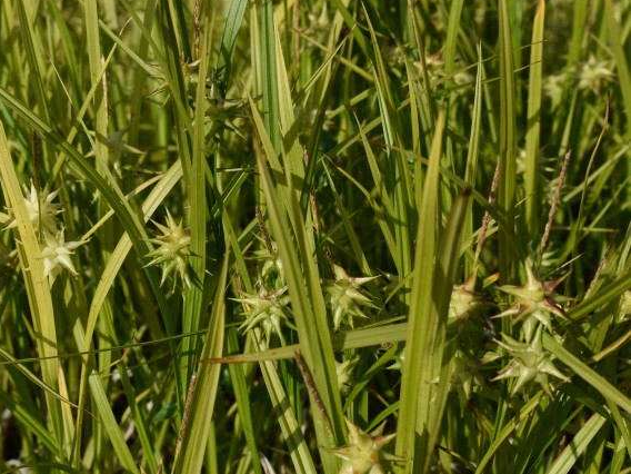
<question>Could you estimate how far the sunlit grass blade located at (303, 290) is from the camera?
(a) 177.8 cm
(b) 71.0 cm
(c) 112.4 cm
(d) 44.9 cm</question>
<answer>d</answer>
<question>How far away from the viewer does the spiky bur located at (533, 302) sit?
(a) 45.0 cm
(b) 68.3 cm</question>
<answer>a</answer>
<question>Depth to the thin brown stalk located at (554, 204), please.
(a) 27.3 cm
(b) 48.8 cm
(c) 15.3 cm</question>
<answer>b</answer>
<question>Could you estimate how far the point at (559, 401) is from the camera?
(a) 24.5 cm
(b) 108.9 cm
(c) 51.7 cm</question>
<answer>c</answer>
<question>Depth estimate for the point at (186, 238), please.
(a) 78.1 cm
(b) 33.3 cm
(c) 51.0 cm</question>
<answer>c</answer>
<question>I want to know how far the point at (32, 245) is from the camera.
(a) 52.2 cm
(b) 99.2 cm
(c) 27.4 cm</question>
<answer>a</answer>
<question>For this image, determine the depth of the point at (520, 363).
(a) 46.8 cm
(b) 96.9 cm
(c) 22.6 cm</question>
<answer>a</answer>
